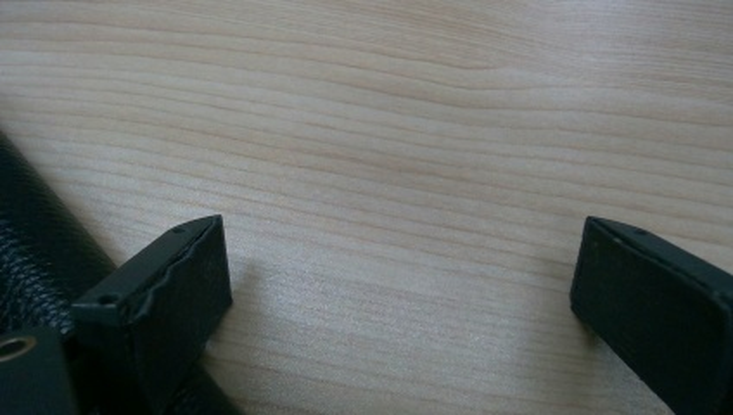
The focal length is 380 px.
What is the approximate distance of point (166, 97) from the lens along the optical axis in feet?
0.425

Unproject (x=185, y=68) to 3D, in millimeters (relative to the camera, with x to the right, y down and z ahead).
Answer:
(-66, -51, 136)

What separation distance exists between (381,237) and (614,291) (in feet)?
0.180

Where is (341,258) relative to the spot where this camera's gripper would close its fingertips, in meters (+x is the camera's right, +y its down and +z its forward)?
(-0.015, 0.007, -0.011)

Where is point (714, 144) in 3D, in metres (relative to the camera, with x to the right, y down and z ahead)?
(0.110, -0.020, 0.117)

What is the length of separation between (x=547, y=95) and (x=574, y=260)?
0.059 metres

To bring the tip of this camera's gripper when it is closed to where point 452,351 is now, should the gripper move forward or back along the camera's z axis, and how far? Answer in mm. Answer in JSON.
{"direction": "back", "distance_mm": 22}

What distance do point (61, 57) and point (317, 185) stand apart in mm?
114

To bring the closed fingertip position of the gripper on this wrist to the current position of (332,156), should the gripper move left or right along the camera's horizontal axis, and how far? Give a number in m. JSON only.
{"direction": "left", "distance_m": 0.019}

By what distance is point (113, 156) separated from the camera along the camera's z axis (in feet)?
0.388

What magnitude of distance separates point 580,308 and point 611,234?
0.091ft

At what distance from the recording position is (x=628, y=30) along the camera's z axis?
14.3cm

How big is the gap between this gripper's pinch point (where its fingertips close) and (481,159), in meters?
0.034

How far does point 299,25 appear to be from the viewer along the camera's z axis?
5.75 inches

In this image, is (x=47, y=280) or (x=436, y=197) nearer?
(x=47, y=280)

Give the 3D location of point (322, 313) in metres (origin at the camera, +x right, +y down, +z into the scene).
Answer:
(-0.011, 0.027, 0.095)

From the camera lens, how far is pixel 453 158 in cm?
11.6

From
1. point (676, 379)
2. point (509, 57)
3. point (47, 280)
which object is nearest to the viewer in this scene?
point (676, 379)

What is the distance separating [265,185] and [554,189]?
8.6cm

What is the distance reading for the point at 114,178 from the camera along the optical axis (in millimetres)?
114

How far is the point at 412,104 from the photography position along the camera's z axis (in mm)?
126

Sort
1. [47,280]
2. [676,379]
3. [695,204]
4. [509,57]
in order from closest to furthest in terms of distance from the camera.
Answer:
[676,379] → [47,280] → [695,204] → [509,57]

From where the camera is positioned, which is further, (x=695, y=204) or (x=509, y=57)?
(x=509, y=57)

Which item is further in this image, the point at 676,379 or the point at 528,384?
the point at 528,384

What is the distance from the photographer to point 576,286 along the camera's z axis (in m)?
0.089

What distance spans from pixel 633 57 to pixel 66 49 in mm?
211

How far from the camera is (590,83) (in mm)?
130
